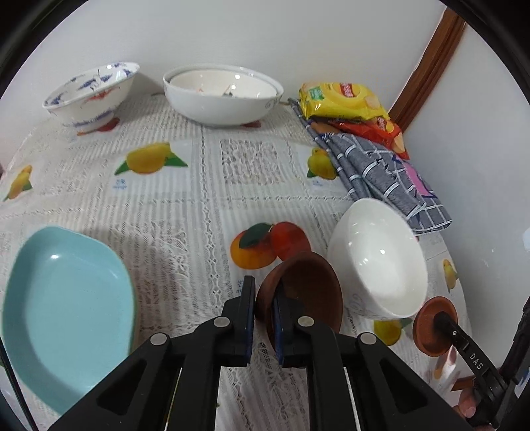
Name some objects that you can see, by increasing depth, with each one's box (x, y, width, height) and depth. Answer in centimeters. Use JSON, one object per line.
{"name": "white bowl", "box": [327, 199, 101, 121], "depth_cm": 20.9}
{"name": "blue patterned cloth", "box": [290, 99, 161, 136], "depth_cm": 24.3}
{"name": "white bowl", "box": [163, 64, 121, 62], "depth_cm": 30.5}
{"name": "yellow chip bag", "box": [299, 83, 90, 37], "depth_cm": 31.4}
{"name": "red chip bag", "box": [328, 117, 81, 43], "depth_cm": 35.0}

